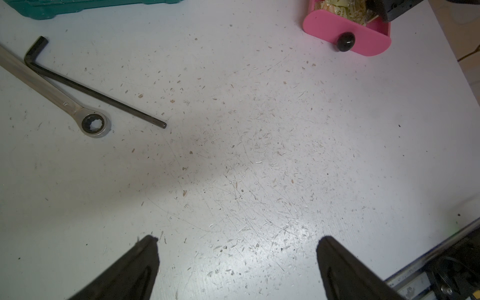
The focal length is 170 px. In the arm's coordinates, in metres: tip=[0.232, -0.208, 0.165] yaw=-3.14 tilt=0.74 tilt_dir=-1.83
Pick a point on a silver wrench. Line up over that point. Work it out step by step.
Silver wrench: pixel (78, 111)
Spot straight below the gripper: (215, 212)
Error right in the image ≈ -0.185 m
Error up in the image ≈ 0.123 m
Image right, in the arm's axes = (cos(yaw), sin(yaw)) = (cos(-3.14), sin(-3.14)) = (-1.000, -0.002)
Image up, in the arm's axes = (-sin(yaw), cos(yaw)) = (0.002, -1.000)
Move = error right * image right + error up * image up = -0.185 * (-1.000, -0.002) + 0.123 * (0.002, -1.000) = (0.185, -0.123) m
Target = tip + move = (0.232, -0.208) + (0.185, -0.123) = (0.417, -0.331) m
Distance to move = sqrt(0.185^2 + (-0.123)^2) = 0.222 m
Lined up before the move (within 0.02 m)? 0.222 >= 0.02, so no
